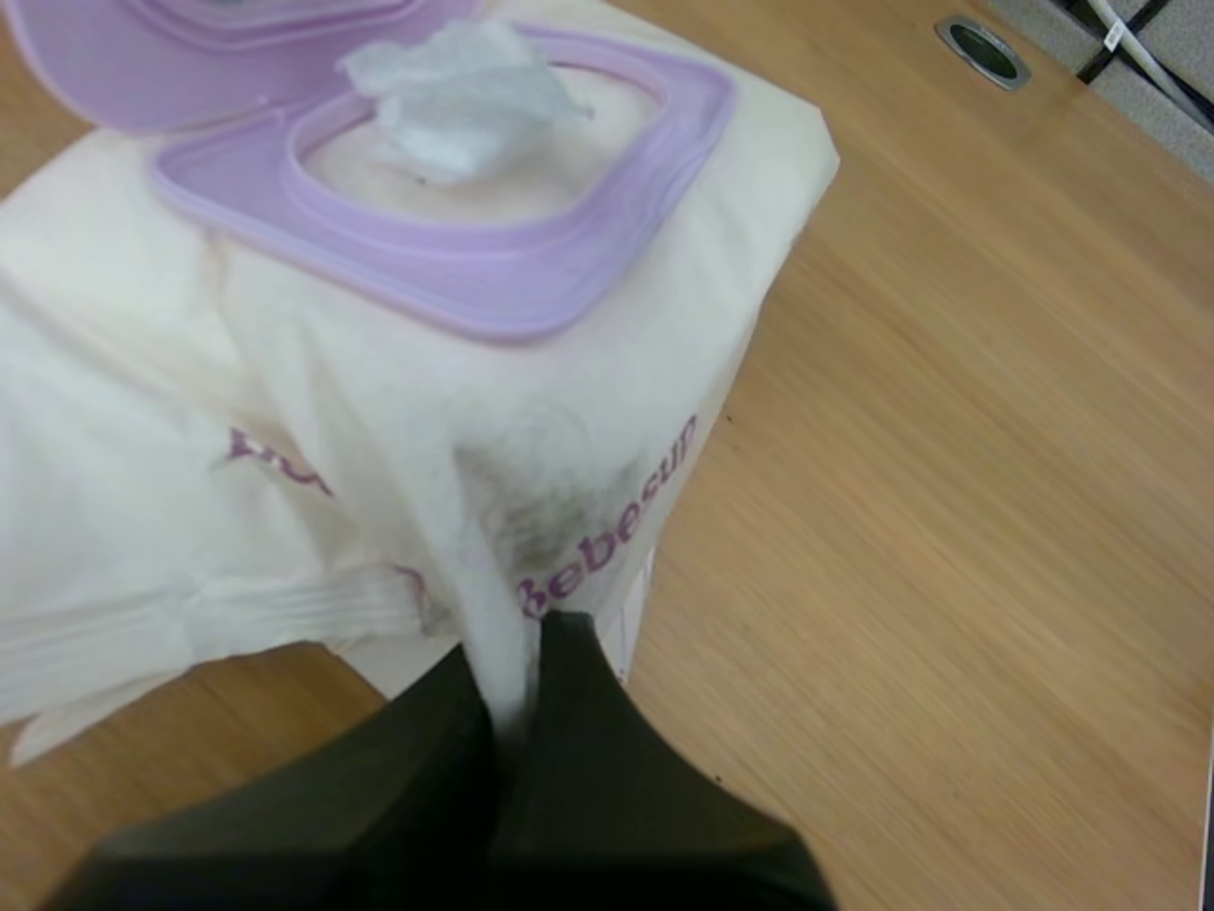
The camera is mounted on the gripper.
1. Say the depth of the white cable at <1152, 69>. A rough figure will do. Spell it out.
Fifty-six centimetres.
